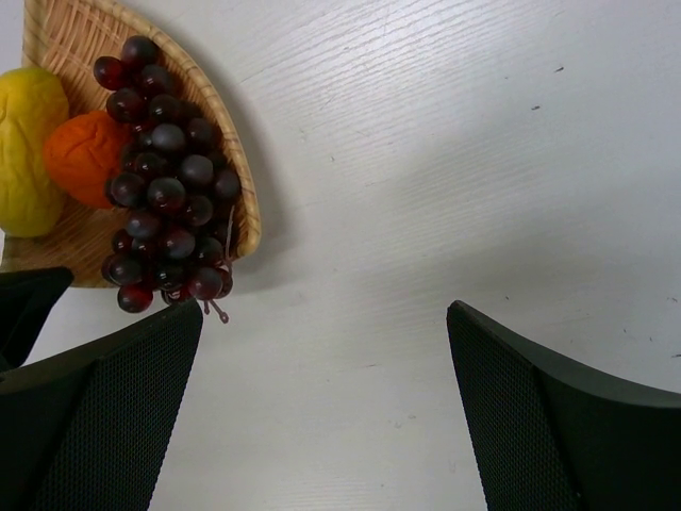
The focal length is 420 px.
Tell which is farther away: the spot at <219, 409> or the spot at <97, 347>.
The spot at <219, 409>.
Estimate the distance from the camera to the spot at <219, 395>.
15.2 inches.
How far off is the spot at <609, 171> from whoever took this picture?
9.1 inches.
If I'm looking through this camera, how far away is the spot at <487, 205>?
10.2 inches.
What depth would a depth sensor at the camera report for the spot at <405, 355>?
12.2 inches.
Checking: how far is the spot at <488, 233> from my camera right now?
10.3 inches.
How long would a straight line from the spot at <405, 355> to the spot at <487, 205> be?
4.9 inches.
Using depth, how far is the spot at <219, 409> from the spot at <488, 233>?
11.5 inches.
